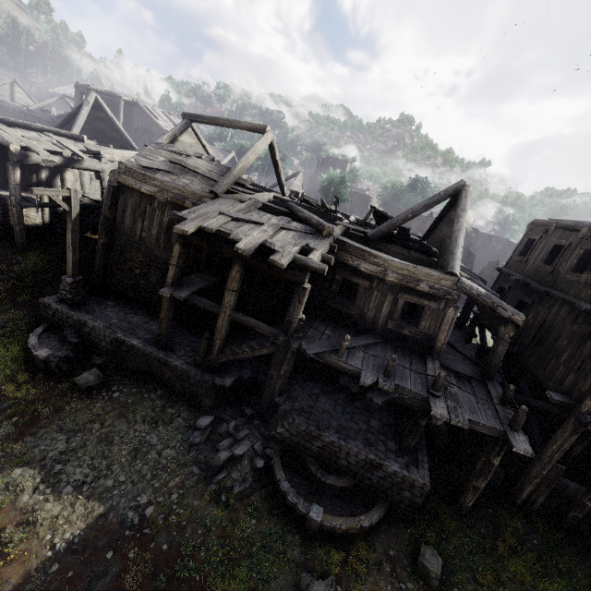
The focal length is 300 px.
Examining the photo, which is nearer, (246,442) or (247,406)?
(246,442)

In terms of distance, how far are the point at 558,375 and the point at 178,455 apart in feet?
43.1

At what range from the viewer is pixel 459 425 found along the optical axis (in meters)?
8.37

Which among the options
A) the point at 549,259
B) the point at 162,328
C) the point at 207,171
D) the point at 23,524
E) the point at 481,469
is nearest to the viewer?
the point at 23,524

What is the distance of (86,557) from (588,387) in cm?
1452

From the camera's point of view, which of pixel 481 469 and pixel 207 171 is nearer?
pixel 481 469

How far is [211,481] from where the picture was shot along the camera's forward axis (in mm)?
8859

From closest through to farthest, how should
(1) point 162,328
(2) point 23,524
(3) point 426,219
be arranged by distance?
(2) point 23,524, (1) point 162,328, (3) point 426,219

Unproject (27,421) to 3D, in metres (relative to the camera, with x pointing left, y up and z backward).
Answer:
(8.45, -3.97, -9.31)

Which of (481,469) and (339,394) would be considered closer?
(481,469)

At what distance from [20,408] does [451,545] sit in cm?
1407

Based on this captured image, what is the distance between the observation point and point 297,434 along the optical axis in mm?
9648

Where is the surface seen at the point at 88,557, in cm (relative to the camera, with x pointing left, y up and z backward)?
(498, -628, -709)

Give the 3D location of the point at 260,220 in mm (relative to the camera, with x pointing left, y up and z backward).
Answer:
(1184, 2573, -10102)

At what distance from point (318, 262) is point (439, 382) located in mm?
5095

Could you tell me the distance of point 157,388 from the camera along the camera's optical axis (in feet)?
36.9

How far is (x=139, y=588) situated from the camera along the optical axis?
683 centimetres

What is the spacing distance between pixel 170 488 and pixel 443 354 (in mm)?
10535

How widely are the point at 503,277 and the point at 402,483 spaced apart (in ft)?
42.6

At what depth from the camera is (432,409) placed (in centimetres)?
835

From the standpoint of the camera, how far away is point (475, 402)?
945cm

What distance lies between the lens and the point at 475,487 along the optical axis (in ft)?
30.0

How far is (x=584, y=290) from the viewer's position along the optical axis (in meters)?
10.6
